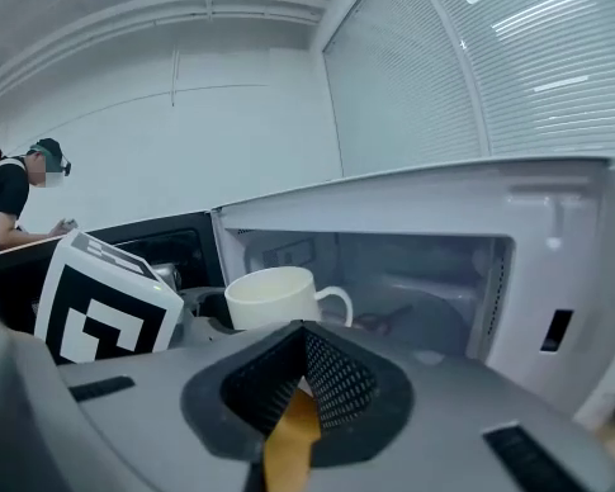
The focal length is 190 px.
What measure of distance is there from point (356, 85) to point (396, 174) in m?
1.536

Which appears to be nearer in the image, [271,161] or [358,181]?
[358,181]

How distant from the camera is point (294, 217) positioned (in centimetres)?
15.2

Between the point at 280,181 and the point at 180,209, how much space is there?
3.000 ft

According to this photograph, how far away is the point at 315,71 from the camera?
1.496 metres

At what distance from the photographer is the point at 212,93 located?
1.344 m

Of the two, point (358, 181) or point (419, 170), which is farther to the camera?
point (358, 181)

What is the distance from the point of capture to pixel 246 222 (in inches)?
8.30

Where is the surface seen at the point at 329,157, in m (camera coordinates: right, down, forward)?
(0.201, -0.807, 1.648)

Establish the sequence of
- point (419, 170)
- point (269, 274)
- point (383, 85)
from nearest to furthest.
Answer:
point (419, 170) → point (269, 274) → point (383, 85)

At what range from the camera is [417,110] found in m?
0.765

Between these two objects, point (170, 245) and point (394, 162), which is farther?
point (394, 162)

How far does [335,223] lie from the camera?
0.127 metres

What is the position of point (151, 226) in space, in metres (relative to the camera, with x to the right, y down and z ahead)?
(-0.195, -0.022, 0.199)

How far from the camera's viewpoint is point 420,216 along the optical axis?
8.8cm

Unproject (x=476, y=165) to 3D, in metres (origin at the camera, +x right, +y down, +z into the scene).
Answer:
(0.073, -0.033, 0.063)

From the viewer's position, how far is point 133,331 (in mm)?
67

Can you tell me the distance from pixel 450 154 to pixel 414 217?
3.039ft

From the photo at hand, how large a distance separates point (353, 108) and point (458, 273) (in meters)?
1.418

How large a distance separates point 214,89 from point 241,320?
2.078m

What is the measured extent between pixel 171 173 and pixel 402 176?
6.071 ft

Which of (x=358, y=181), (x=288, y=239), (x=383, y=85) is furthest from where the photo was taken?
(x=383, y=85)

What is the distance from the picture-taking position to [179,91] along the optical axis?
4.073 feet
